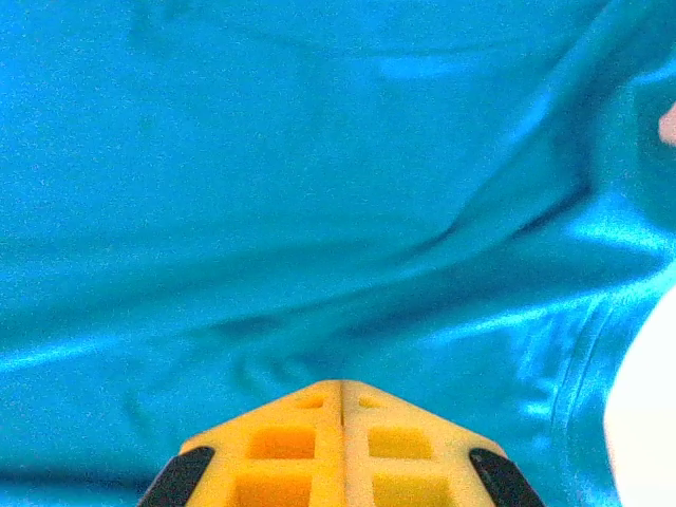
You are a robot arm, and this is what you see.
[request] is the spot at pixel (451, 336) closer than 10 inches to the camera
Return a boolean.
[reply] True
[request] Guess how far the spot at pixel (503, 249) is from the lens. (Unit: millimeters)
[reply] 164 millimeters.
